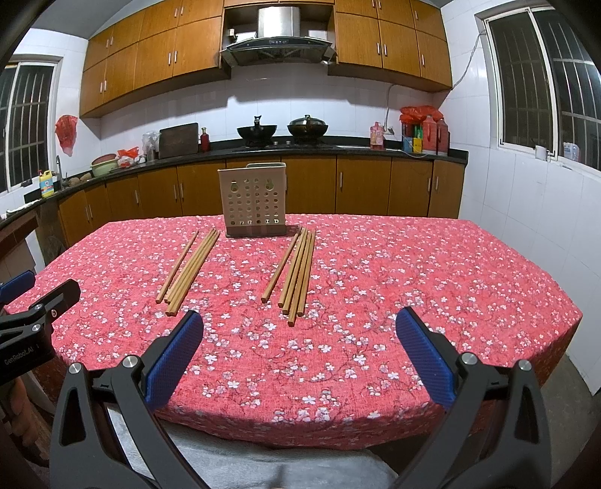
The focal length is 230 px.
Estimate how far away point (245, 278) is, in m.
0.34
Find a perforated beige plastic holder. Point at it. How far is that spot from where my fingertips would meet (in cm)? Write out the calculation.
Where the fingertips would meet: at (302, 308), depth: about 12.9 cm
Perforated beige plastic holder: at (257, 198), depth: about 44.6 cm
Ahead = object depth - fingertip depth = 44.6 - 12.9 = 31.7 cm
Right of the fingertips: about -8.6 cm
Down from the fingertips: about -12.6 cm
Distance = sqrt(ahead^2 + right^2 + down^2) = sqrt(31.7^2 + (-8.6)^2 + (-12.6)^2) = 35.2 cm
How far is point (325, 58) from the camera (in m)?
1.53
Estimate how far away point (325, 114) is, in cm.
185.4
